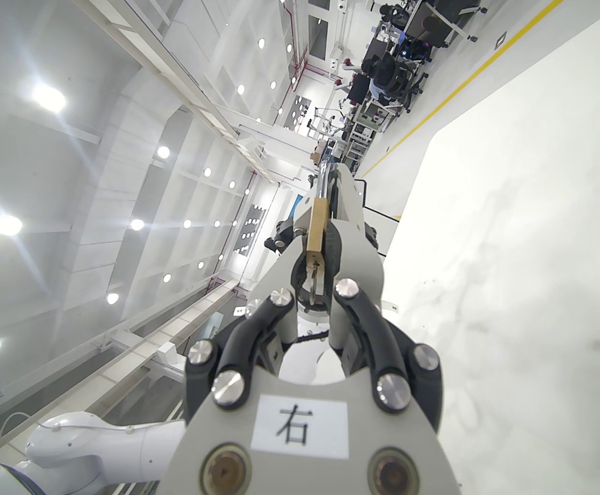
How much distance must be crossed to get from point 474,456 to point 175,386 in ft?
20.598

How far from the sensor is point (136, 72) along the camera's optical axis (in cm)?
347.8

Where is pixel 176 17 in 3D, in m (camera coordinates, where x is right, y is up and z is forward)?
(-2.051, 3.510, 3.574)

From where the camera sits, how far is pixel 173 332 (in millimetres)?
5493

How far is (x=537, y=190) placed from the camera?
238mm

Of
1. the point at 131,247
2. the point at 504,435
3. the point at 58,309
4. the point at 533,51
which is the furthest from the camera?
the point at 131,247

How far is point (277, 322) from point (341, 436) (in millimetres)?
42

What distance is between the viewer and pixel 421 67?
425.0 cm

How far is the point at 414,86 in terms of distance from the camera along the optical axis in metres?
4.258

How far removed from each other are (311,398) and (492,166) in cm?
41.3

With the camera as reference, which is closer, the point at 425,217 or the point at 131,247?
the point at 425,217

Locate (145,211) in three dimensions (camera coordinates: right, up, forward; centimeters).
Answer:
(-319.7, 35.4, 459.5)

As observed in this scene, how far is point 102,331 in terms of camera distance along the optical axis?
4226 mm

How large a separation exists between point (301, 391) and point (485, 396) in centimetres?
26.0

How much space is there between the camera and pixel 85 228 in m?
3.390

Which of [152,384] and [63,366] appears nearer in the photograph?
[63,366]

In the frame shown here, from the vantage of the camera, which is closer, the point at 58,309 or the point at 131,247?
the point at 58,309

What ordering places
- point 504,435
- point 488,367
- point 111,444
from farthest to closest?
point 111,444 → point 488,367 → point 504,435

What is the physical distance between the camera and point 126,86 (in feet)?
11.281

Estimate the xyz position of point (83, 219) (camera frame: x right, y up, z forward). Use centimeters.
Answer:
(-339.2, 13.0, 335.9)

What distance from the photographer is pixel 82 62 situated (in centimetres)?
279.0

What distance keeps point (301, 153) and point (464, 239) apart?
20.766 feet

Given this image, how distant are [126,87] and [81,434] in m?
4.664
